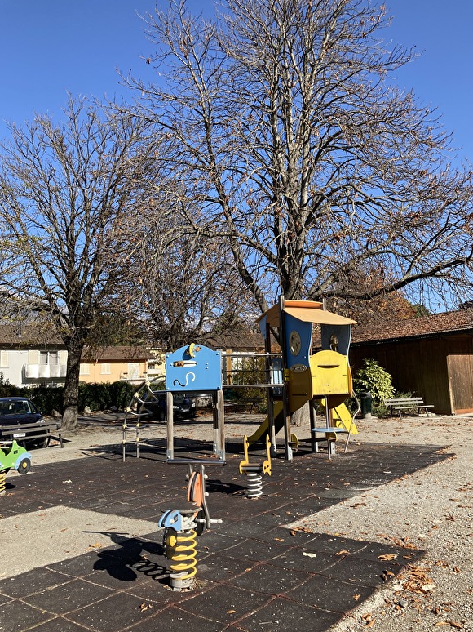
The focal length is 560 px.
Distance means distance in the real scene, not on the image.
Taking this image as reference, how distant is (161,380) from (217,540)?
2569 cm

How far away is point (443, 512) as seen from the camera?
7495 mm

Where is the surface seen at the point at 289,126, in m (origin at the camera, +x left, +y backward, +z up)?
(-1.70, -17.61, 5.99)

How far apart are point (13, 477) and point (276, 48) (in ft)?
46.8

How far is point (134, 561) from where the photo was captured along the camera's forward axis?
584 centimetres

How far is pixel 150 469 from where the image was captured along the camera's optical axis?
1218 cm

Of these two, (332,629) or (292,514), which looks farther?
(292,514)

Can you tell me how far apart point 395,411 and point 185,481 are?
13859 millimetres

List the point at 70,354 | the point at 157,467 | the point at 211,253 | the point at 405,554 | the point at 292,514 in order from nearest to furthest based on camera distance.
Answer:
the point at 405,554
the point at 292,514
the point at 157,467
the point at 211,253
the point at 70,354

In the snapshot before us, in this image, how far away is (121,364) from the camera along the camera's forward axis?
54.7 metres

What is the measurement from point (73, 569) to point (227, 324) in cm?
2205

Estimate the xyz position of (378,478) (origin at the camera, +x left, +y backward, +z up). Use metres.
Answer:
(-2.54, -9.90, -2.90)

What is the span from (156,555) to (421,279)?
40.9 feet

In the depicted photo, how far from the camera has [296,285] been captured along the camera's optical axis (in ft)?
54.8

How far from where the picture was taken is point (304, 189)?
16967 millimetres

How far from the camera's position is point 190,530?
5115 millimetres

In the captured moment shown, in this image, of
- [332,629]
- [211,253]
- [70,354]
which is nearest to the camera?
[332,629]

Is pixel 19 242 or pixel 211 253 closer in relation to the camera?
pixel 211 253

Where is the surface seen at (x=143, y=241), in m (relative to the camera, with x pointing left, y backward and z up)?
(2.50, -15.00, 2.01)

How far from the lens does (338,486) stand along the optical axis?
9455 millimetres

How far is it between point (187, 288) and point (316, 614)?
1633cm

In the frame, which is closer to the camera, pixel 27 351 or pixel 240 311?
pixel 240 311

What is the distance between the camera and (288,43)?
17.4 meters
